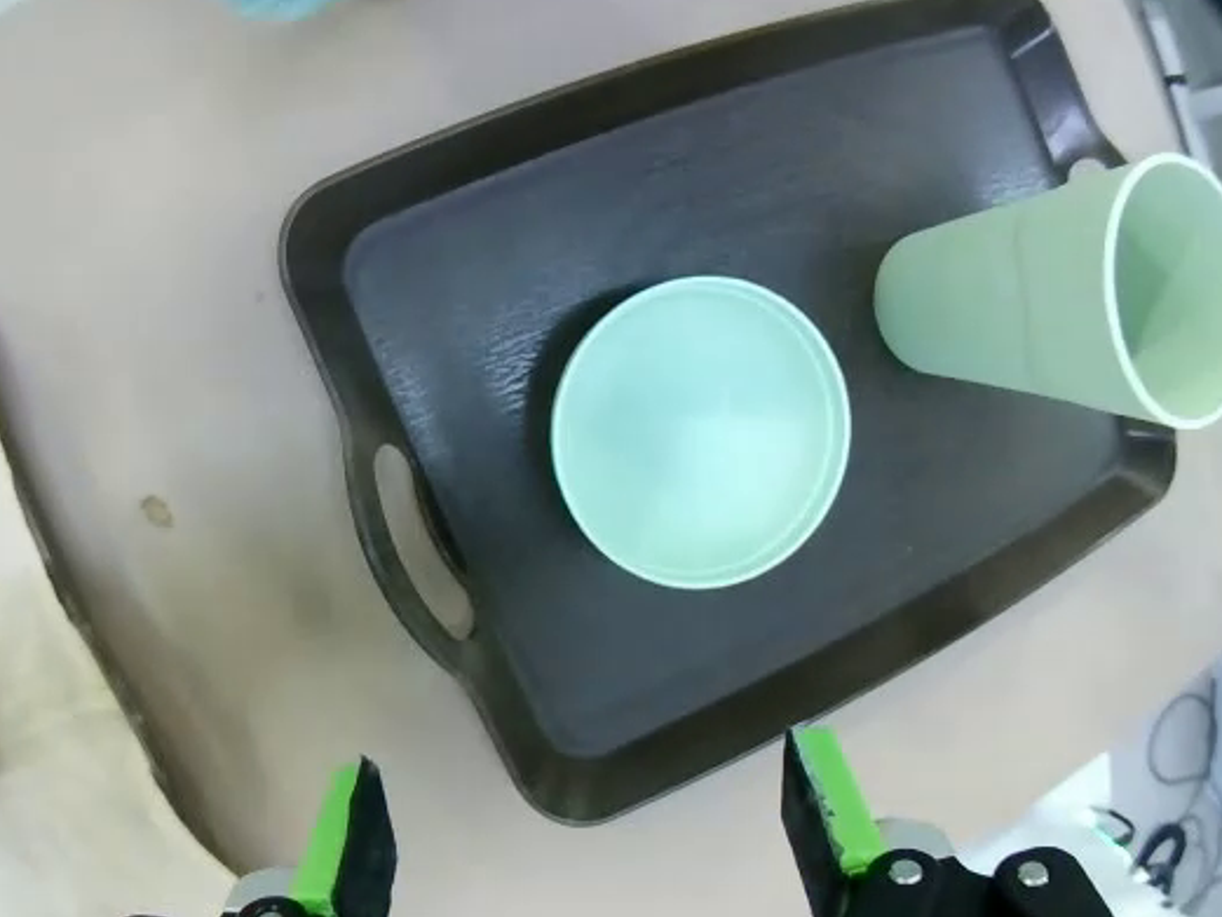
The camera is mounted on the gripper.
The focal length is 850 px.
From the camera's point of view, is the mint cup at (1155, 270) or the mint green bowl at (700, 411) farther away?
the mint green bowl
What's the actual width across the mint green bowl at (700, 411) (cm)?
roughly 12.0 cm
